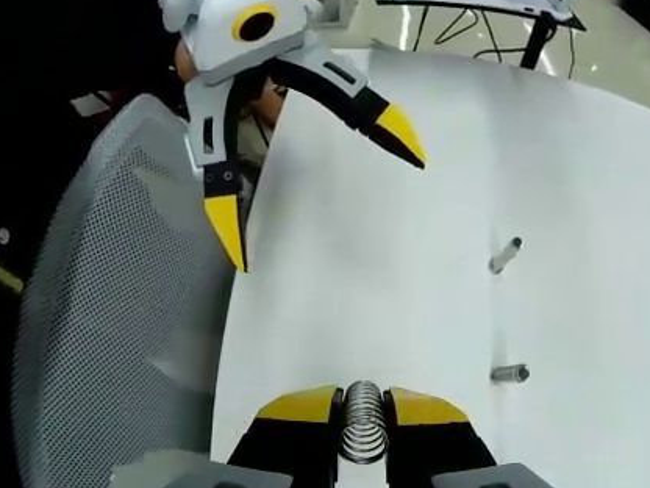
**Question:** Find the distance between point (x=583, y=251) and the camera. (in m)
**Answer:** Estimated at 0.289 metres.

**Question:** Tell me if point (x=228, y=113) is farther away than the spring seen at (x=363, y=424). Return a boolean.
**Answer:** True

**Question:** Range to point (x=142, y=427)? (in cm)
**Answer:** That's 25.1 centimetres.

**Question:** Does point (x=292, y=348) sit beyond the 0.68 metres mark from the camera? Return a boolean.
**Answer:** False

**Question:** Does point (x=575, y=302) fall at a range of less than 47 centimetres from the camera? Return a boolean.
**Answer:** True

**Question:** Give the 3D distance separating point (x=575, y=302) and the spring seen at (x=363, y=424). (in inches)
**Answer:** I get 11.9 inches.

